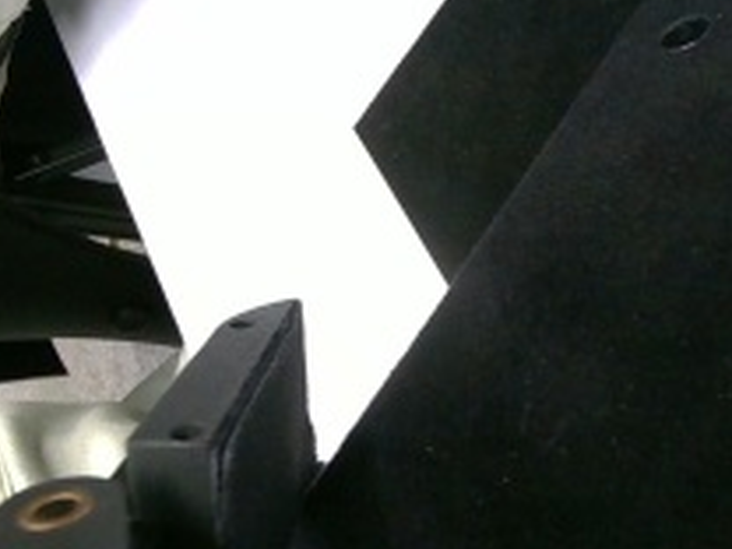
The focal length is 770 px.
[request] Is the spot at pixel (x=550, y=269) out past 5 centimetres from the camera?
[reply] Yes
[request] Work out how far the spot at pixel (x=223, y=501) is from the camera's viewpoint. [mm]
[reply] 71 millimetres
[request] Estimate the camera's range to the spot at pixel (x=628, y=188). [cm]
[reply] 8.5 centimetres
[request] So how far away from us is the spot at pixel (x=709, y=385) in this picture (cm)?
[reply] 6.7 centimetres
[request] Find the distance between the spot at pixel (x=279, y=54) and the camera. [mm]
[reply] 214 millimetres
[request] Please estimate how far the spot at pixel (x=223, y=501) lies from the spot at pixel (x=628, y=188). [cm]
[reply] 5.4 centimetres
